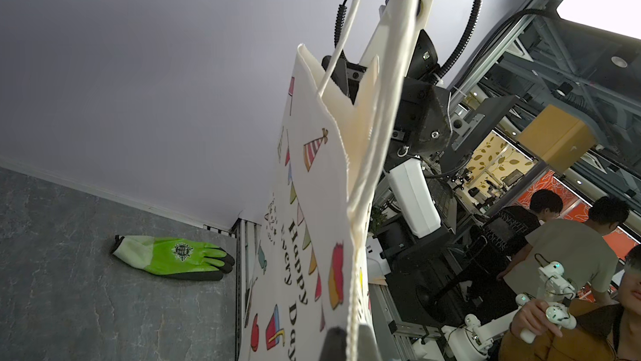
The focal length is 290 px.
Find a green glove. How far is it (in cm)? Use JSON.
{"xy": [181, 259], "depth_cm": 62.2}
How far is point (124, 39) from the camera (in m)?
0.52
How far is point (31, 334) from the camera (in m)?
0.41
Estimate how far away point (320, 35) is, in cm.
61.7
